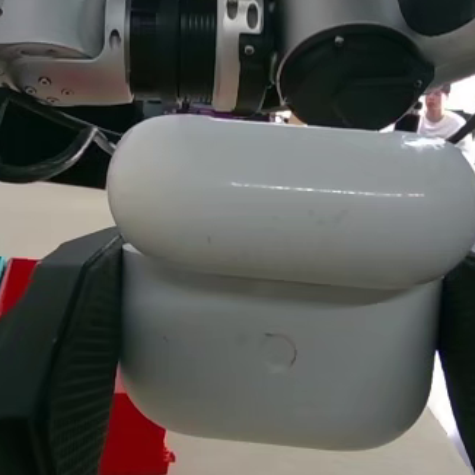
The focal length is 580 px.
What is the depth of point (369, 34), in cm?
23.9
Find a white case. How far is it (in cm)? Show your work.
Pixel: (290, 281)
Opposite edges: (124, 271), (439, 298)
Span in the image = √((439 - 124)² + (298 - 271)²) = 316 px
True span ≈ 4.7 cm
Depth = focal length · true span / span in the image = 580 · 4.7 / 316 = 8.6 cm
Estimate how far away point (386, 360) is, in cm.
8.2
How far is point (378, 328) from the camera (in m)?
0.082
